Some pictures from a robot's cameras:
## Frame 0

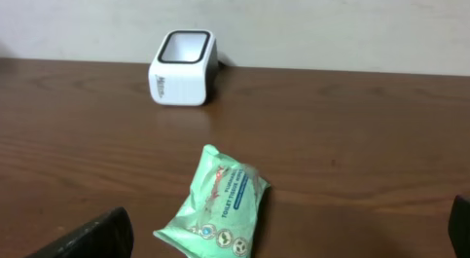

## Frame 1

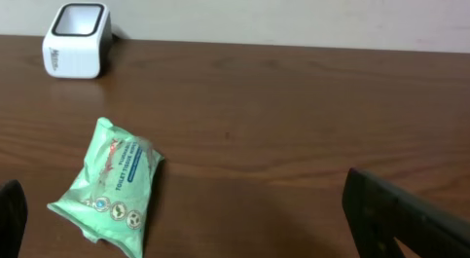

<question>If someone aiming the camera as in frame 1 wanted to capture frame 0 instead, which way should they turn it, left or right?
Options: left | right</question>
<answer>left</answer>
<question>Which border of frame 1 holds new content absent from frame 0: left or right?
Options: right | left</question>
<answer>right</answer>
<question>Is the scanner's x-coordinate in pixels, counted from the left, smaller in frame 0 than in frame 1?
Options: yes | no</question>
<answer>no</answer>
